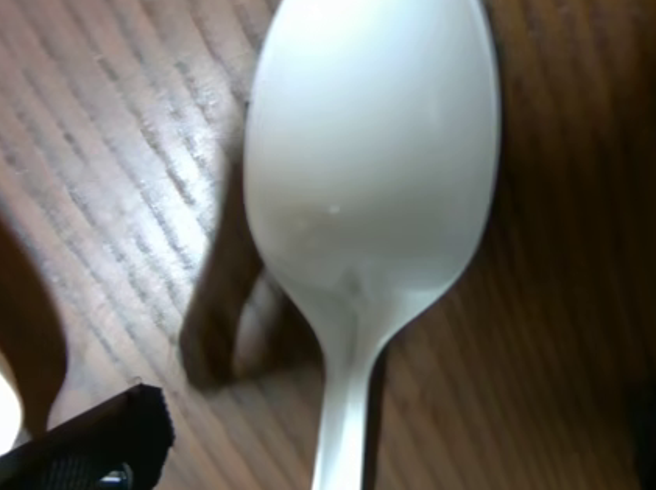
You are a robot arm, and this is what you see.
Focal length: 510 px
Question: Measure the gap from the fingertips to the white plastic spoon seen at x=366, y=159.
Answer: Roughly 4.9 cm.

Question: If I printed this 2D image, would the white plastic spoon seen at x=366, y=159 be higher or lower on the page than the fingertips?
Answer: Higher.

